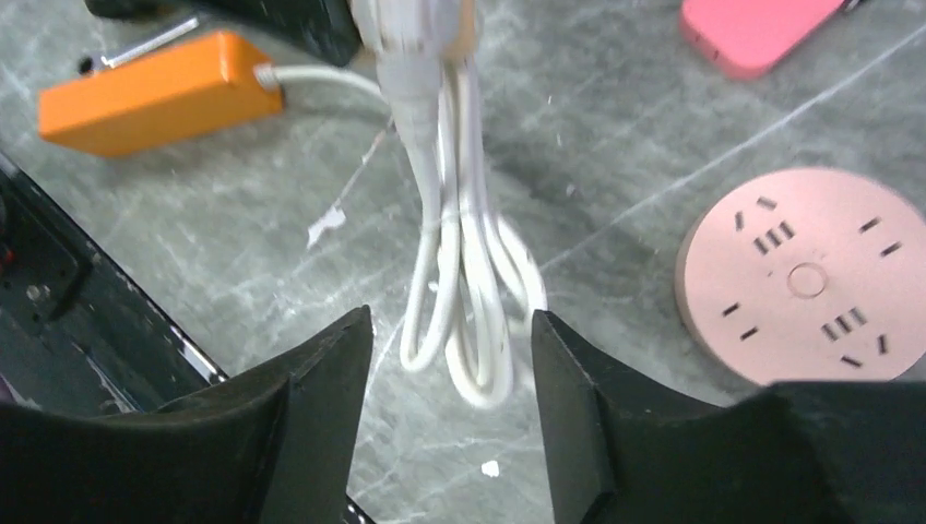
To line up with the orange box at (153, 92), the gripper must shift left.
Relative to the gripper, the round pink outlet plate at (803, 278) is on the right.
The along-axis distance from the fingertips to the orange box at (153, 92) works out to 7.0 inches.
